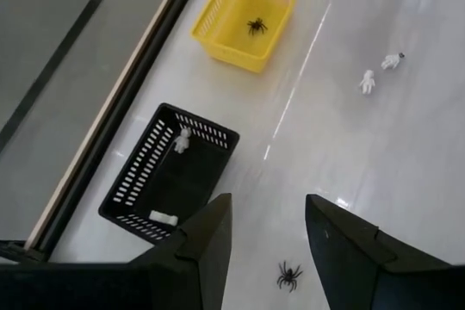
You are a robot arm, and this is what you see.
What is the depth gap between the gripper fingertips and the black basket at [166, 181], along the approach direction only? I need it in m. 0.247 m.
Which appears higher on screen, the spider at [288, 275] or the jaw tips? In the image, the jaw tips appear higher than the spider at [288, 275].
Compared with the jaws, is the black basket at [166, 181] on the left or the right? Easy: left.
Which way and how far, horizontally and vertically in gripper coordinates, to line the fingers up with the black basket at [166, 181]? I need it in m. Move 0.116 m left and 0.103 m down.
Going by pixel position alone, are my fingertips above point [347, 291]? Yep.
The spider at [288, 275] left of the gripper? nope
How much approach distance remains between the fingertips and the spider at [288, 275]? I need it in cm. About 17.1 cm, forward only.
